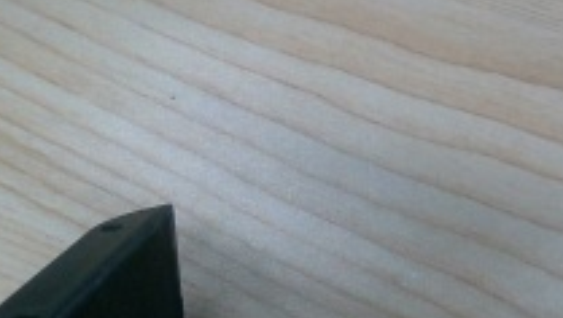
lens-to-pixel (265,1) distance ... 14 centimeters
pixel (74,57) vs pixel (74,214) nearer ... pixel (74,214)
sensor-to-pixel (211,235) distance ... 11 centimeters
pixel (294,106) distance from lens ... 13 centimeters
pixel (222,12) distance from viewpoint ... 14 centimeters
pixel (52,128) distance to camera ... 13 centimeters
pixel (265,1) to pixel (222,12) dist ... 1 centimeter
